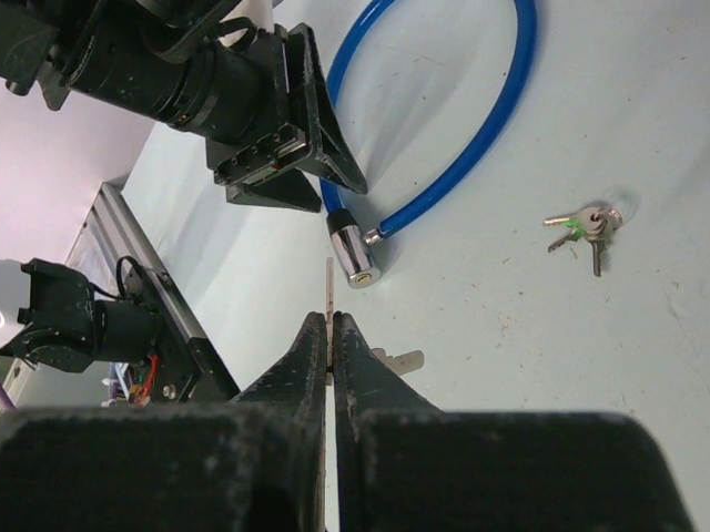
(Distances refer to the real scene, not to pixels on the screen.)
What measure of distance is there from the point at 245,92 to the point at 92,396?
0.467 metres

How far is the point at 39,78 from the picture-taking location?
23.0cm

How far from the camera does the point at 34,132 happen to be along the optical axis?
0.604m

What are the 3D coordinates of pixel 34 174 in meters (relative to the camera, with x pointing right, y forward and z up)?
(-0.440, 0.632, 0.126)

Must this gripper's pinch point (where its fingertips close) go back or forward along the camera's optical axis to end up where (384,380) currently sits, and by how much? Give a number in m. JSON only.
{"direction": "back", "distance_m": 0.059}

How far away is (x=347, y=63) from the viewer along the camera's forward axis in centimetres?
41.0

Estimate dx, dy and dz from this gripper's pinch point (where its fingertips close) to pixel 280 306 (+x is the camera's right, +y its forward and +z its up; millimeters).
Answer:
(-56, 253, -17)

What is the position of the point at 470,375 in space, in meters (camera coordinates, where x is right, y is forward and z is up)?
(0.068, 0.286, -0.065)

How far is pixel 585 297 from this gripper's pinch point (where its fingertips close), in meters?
0.167

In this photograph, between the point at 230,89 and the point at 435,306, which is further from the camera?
the point at 435,306

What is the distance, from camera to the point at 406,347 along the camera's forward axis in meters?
0.317

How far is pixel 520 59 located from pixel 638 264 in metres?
0.144

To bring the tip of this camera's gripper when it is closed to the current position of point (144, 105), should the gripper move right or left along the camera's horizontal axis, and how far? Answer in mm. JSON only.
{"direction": "left", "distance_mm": 106}

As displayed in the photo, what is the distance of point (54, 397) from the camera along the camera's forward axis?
63.8 cm

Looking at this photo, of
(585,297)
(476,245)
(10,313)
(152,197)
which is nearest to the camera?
(585,297)

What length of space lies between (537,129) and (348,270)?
0.149 m

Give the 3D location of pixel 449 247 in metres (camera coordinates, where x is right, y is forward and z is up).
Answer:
(0.061, 0.312, 0.012)

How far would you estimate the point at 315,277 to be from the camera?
0.383 m

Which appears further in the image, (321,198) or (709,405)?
(321,198)

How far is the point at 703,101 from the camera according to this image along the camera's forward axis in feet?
0.791

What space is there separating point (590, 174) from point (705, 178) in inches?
2.02

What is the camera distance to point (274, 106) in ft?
0.944

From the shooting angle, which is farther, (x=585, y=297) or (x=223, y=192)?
(x=223, y=192)

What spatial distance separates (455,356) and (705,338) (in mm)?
124

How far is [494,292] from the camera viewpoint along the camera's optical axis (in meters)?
0.287

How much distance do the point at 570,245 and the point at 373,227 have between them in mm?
139

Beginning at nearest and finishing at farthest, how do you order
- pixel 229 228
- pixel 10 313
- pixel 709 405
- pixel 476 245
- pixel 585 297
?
pixel 709 405 < pixel 585 297 < pixel 476 245 < pixel 10 313 < pixel 229 228
